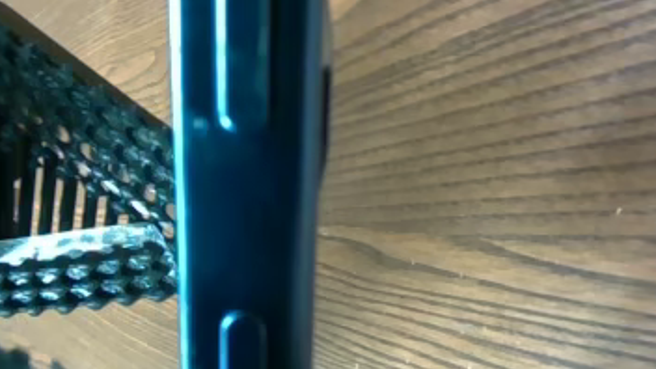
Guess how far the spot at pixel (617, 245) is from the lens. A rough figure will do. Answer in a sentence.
Measured from the camera, the spot at pixel (617, 245) is 8 inches away.
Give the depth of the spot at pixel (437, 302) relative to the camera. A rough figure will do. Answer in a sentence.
Seen from the camera, the spot at pixel (437, 302) lies at a depth of 10 inches.
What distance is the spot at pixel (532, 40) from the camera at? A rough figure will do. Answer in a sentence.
In camera coordinates, the spot at pixel (532, 40) has a depth of 9 inches.
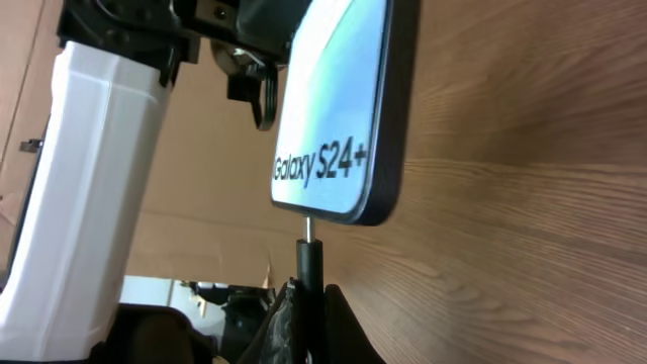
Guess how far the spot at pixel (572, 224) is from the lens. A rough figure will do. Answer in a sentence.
Measured from the camera, the spot at pixel (572, 224) is 13 inches away.
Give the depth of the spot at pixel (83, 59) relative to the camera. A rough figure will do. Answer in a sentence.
Seen from the camera, the spot at pixel (83, 59) lies at a depth of 7 inches.
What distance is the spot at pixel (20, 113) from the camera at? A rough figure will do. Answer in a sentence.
In camera coordinates, the spot at pixel (20, 113) has a depth of 25 inches.
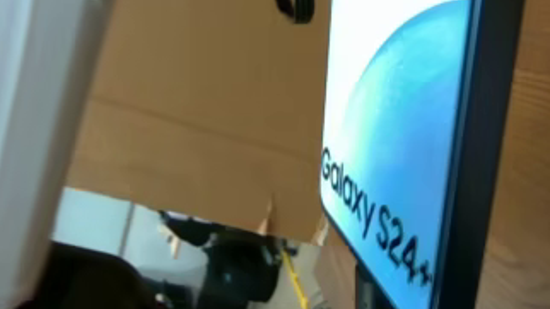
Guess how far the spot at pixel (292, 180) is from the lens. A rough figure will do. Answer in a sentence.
Measured from the camera, the spot at pixel (292, 180) is 37 inches away.
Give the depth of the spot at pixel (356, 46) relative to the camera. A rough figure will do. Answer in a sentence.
Seen from the camera, the spot at pixel (356, 46) lies at a depth of 5 inches.
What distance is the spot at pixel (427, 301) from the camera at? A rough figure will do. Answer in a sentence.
In camera coordinates, the spot at pixel (427, 301) has a depth of 4 inches.
